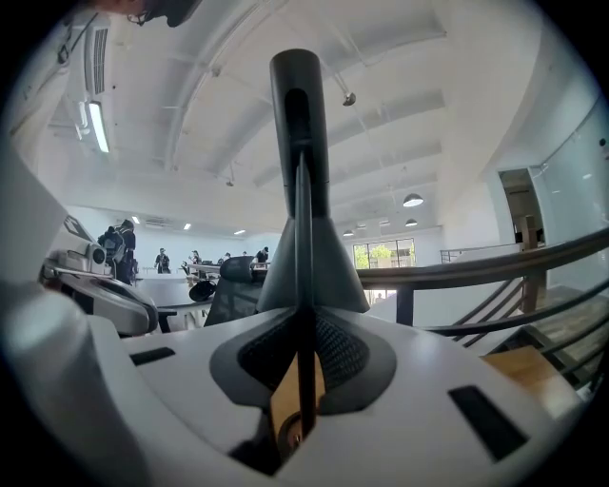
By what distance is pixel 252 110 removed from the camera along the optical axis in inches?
80.08

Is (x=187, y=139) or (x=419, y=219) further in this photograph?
(x=419, y=219)

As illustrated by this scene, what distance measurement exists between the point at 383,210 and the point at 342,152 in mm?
3957

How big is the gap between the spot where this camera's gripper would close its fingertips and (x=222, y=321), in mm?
948

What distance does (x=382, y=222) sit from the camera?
20.503ft

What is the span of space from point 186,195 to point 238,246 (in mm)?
3174

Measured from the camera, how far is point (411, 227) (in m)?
5.623

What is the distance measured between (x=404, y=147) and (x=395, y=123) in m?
0.997

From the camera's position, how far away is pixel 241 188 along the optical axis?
454.6 centimetres

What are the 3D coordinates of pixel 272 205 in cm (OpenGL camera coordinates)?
(-134.9, 137.6, -553.5)

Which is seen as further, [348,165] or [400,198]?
[400,198]

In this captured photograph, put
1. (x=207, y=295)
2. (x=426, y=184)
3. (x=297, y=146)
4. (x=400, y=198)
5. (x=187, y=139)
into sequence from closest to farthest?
(x=297, y=146) < (x=207, y=295) < (x=187, y=139) < (x=426, y=184) < (x=400, y=198)

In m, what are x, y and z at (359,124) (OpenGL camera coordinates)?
(1.165, 2.586, -2.571)

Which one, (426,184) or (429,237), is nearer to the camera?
(426,184)

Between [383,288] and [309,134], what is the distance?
1.790ft

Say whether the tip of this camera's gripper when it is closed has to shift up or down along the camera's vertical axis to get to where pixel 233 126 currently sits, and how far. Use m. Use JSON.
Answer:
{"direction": "up", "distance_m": 2.386}

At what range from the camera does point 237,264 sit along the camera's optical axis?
2.816 feet

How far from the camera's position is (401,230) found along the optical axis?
5.872 metres

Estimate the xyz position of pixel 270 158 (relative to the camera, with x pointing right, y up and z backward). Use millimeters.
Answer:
(-991, 2272, -3596)

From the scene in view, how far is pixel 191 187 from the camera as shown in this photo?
3.510 metres

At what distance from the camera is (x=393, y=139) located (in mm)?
2748

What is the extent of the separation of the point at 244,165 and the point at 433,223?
754.7 centimetres

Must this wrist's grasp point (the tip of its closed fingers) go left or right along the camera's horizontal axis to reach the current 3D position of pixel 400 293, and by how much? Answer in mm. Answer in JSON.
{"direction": "right", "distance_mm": 350}

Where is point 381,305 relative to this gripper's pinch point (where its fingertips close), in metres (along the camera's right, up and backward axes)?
(1.089, -0.897, -1.744)

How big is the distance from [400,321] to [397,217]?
6.833m

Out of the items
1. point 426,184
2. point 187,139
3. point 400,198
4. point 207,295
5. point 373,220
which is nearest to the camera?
point 207,295

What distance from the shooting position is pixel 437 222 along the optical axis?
4880 millimetres
